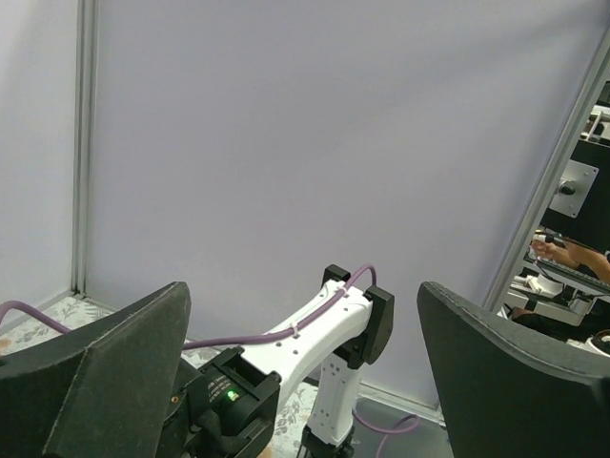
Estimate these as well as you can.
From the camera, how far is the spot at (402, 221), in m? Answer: 0.887 m
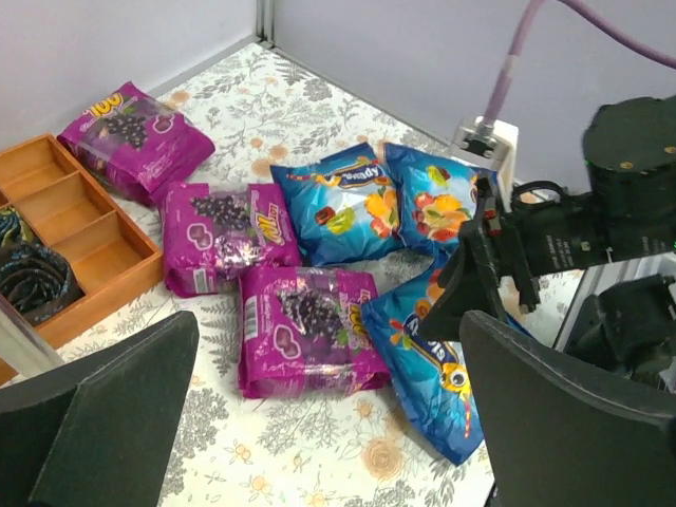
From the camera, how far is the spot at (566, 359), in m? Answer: 0.099 m
